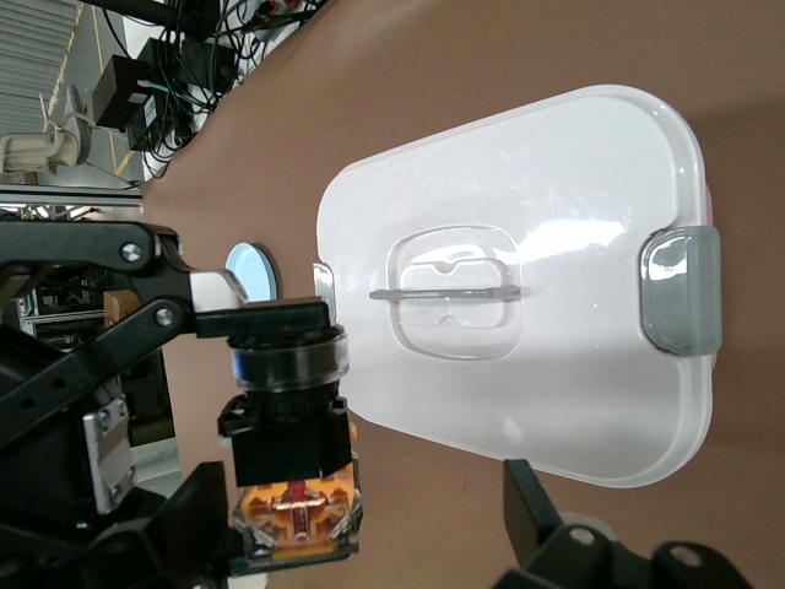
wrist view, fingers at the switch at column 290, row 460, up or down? up
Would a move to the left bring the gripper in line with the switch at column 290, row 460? yes
